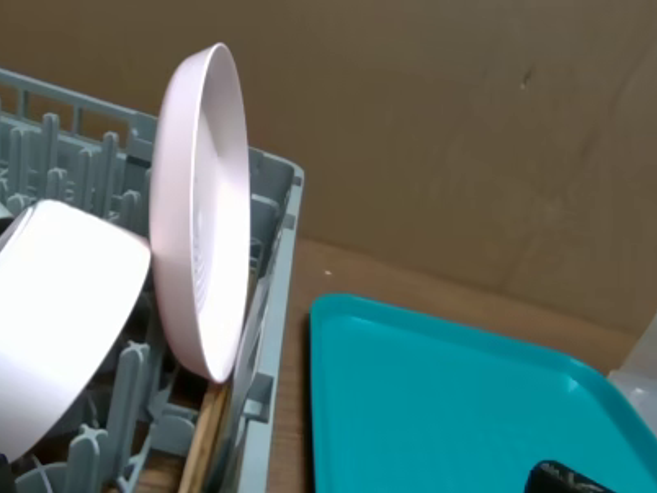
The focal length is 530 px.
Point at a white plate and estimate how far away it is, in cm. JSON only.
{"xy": [188, 301], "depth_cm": 22.7}
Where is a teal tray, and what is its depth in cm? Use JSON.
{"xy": [450, 402], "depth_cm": 41.9}
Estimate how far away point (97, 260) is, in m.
0.21
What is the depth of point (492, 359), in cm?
49.6
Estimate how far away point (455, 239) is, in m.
0.62
